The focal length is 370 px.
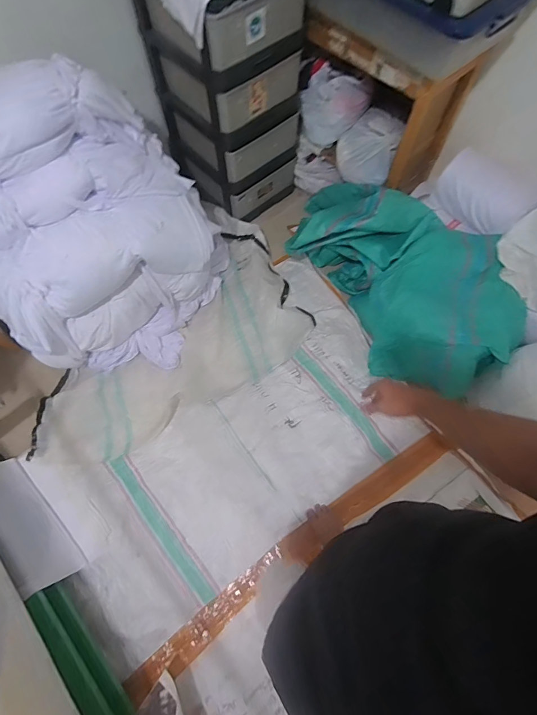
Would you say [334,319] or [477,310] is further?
[334,319]

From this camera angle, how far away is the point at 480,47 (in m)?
1.056

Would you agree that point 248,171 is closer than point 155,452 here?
No

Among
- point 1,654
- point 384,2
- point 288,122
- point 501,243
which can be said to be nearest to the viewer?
point 1,654

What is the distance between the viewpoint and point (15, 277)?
114.7 cm

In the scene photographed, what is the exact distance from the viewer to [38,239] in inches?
45.05

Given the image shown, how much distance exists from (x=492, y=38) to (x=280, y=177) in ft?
2.979

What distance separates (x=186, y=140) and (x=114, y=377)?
110.1cm

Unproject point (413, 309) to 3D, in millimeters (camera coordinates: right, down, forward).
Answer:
(528, -174, 1349)

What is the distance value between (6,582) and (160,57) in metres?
1.781

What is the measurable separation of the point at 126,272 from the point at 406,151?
1135mm

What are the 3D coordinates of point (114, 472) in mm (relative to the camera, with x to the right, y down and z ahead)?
(-583, 435, 1393)

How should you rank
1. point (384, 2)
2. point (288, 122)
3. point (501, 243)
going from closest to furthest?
1. point (384, 2)
2. point (501, 243)
3. point (288, 122)

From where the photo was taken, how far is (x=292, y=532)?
1302 millimetres

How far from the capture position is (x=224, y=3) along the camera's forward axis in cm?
101.9

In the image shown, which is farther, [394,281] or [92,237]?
[394,281]

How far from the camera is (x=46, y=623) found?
98.3 cm

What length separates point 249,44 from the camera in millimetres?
1151

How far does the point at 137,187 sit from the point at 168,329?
0.555 m

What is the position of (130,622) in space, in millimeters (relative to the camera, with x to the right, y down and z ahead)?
(-451, 866, 1205)

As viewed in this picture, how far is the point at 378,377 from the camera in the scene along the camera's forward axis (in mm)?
1480

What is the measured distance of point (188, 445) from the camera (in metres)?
1.436

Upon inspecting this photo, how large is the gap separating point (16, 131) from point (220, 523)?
137.9 cm
